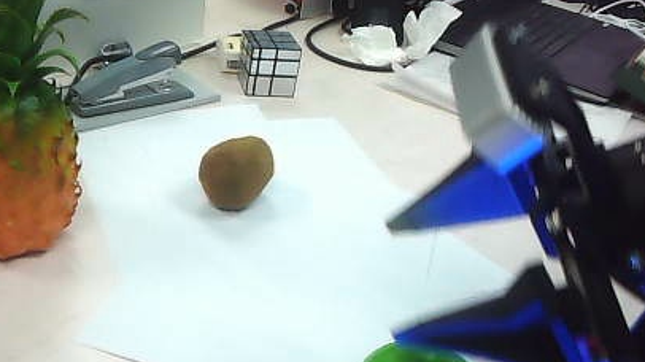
Question: Check whether the kiwi measures more than 3.2 centimetres from side to side. Return a boolean.
Answer: true

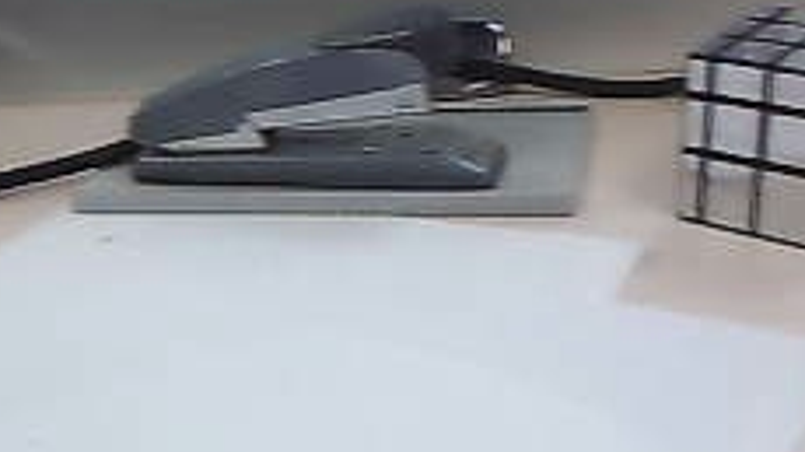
Question: Check whether the grey stapler at x=292, y=117 measures more than 3 centimetres from side to side. Return a boolean.
Answer: true

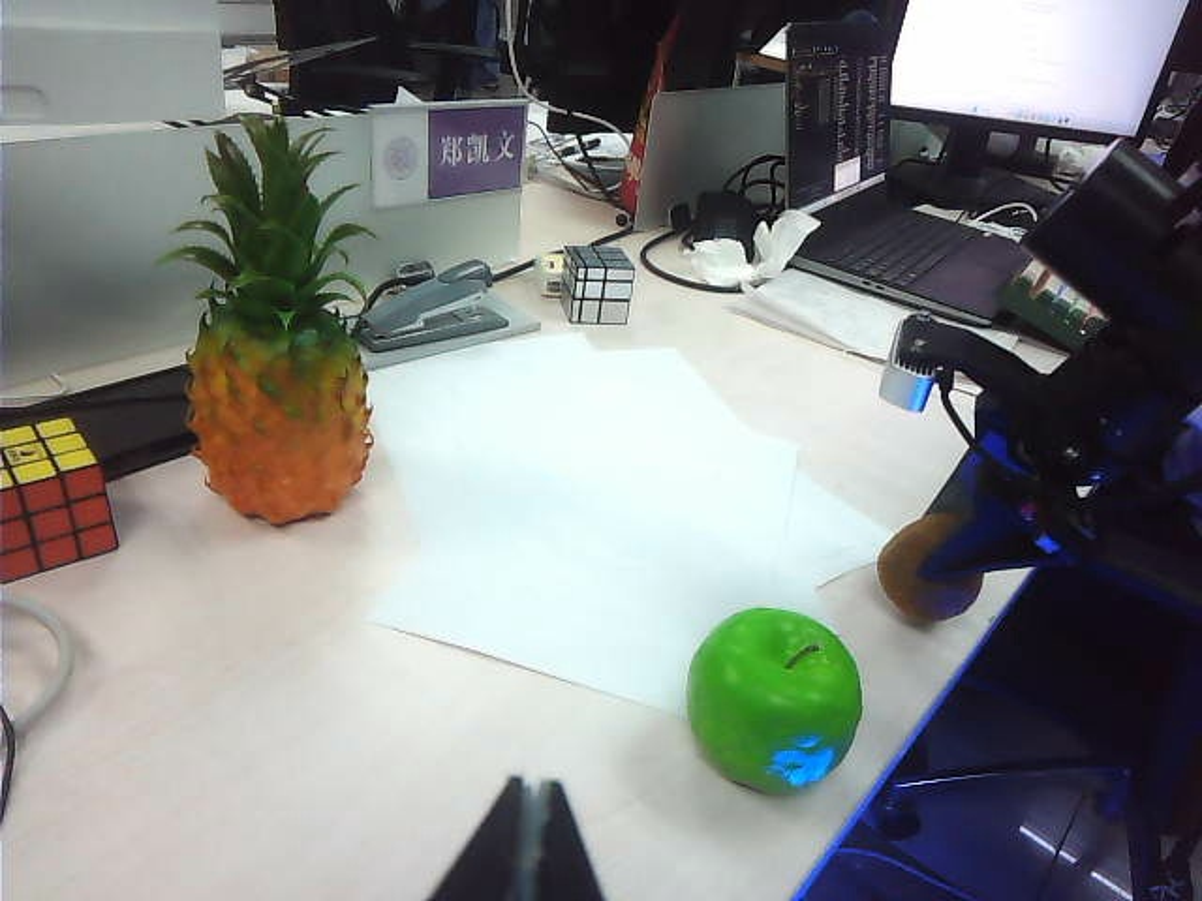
Question: Check whether the green apple measures more than 4 centimetres from side to side. Return a boolean.
Answer: true

